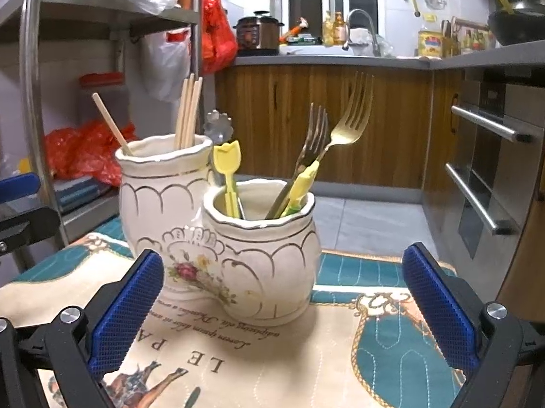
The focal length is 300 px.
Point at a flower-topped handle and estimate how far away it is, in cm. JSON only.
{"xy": [220, 127], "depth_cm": 24.2}
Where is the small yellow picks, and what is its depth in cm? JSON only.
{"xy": [228, 169], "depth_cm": 23.5}
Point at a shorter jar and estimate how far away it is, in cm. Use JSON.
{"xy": [265, 264], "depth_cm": 18.6}
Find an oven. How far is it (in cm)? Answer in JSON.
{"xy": [498, 157], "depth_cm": 60.9}
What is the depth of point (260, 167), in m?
1.750
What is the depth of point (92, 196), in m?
0.527
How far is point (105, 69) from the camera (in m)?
0.858
